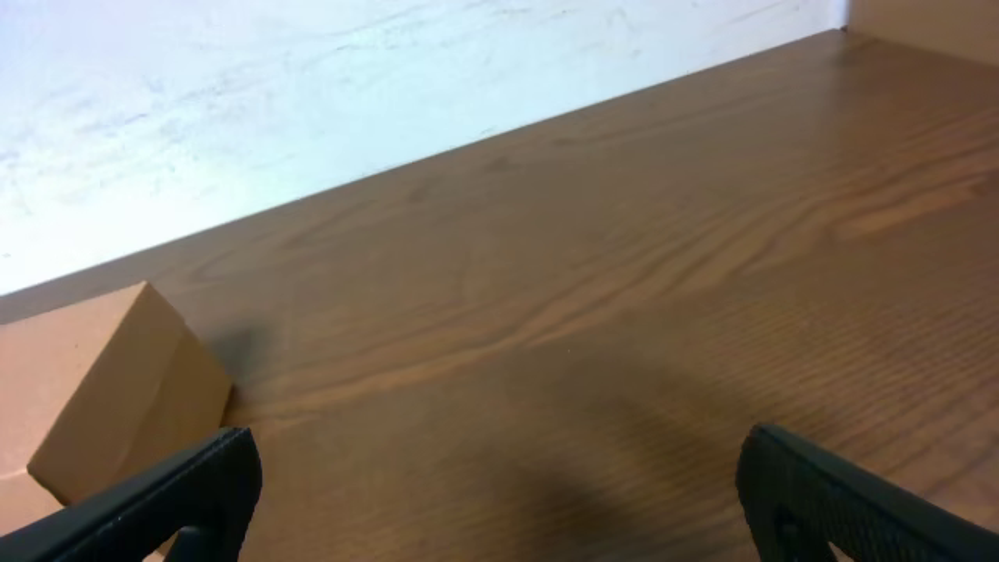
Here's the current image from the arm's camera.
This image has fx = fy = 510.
> Depth reading at the box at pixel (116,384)? Reply in plain English.
The box appears at a camera distance of 26.4 centimeters.
> Is the box positioned to the left or right of the gripper in this frame? Reply in plain English.
For alignment with the box, the direction of travel is left.
